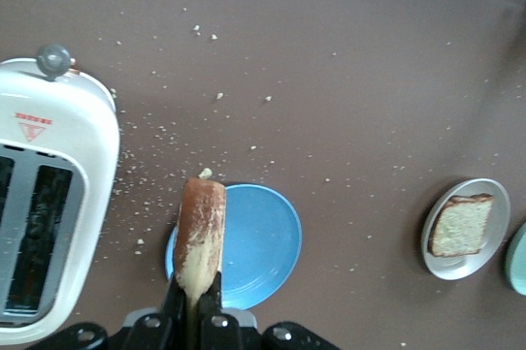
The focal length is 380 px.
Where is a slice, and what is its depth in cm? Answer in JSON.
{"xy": [458, 233], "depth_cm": 64.7}
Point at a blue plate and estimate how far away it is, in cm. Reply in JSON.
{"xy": [264, 228], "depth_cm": 54.0}
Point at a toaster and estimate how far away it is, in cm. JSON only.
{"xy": [16, 179], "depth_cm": 27.5}
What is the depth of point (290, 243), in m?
0.55
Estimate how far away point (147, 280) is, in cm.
51.0
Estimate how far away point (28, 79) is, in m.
0.27
